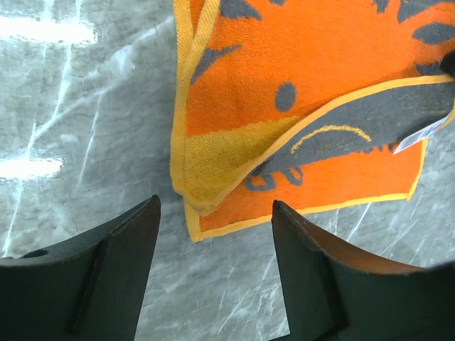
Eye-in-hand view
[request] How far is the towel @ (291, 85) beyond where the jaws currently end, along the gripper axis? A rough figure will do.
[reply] Approximately 4 inches
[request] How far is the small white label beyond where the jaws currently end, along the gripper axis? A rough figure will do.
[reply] Approximately 4 inches
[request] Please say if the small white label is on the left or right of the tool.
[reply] Right
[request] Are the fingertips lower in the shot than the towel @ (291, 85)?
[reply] Yes
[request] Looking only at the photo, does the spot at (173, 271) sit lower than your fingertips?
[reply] Yes
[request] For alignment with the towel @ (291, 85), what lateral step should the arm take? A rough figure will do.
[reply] Right: 2 inches
